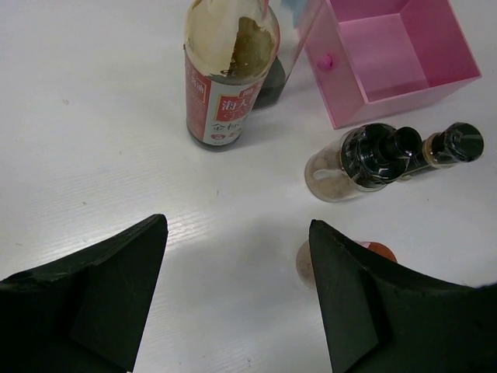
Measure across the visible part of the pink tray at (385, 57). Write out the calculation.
Real span ≈ 18.3 cm
Edge pixels: (314, 69), (460, 31)
Span in the image = √((460 - 314)² + (69 - 31)²) = 151 px
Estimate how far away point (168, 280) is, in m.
0.319
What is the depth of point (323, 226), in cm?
12.8
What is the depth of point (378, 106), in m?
0.349
